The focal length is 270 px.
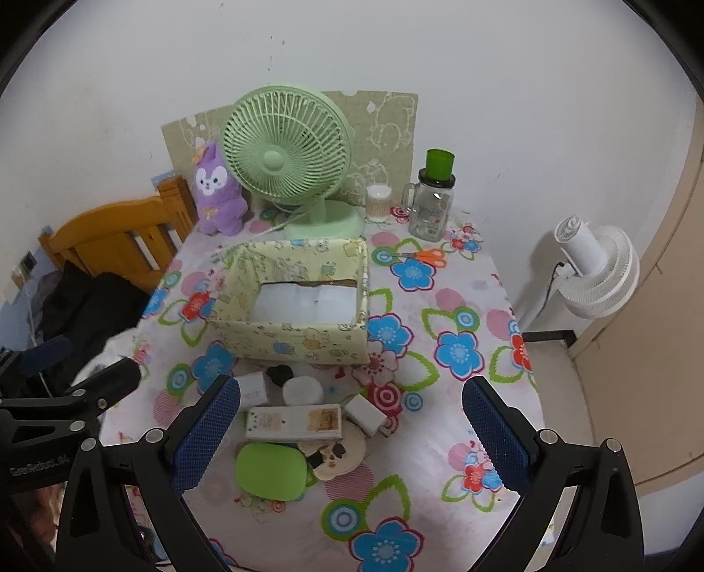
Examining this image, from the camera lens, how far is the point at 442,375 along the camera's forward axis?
0.356m

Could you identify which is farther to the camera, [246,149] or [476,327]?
[476,327]

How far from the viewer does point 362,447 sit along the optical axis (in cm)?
29.3

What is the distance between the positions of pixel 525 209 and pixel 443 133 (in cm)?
32.7

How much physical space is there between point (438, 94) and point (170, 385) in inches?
28.87

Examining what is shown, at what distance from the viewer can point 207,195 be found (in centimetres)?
50.8

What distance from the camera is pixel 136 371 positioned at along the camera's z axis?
113mm

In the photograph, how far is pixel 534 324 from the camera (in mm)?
1080

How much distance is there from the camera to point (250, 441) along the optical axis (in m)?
0.303

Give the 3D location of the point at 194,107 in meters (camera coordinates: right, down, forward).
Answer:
(-0.350, -0.436, 0.418)

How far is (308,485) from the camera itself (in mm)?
269

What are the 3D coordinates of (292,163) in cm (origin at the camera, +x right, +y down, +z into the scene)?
(-8.2, -19.8, 34.7)

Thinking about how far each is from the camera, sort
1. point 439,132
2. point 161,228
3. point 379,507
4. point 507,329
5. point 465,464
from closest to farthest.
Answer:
point 379,507 < point 465,464 < point 507,329 < point 439,132 < point 161,228

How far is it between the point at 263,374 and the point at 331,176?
0.998 ft

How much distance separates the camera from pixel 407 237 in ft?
1.807

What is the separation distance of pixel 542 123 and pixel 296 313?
2.291ft

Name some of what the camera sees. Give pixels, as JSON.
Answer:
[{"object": "white floor fan", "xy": [594, 275]}]

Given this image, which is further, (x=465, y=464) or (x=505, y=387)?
(x=505, y=387)
